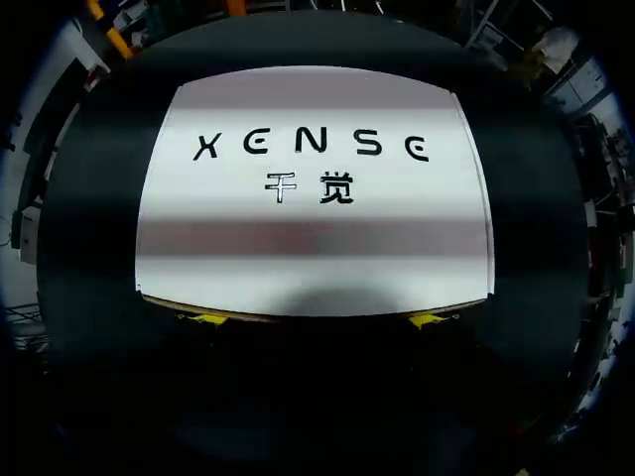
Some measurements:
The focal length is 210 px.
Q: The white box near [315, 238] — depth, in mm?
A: Around 81mm.
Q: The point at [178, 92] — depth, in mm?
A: Around 90mm.
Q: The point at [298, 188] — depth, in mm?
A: Around 83mm.
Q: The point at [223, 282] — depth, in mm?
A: Around 78mm.
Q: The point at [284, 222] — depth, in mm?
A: Around 82mm.
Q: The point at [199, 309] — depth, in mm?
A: Around 76mm.
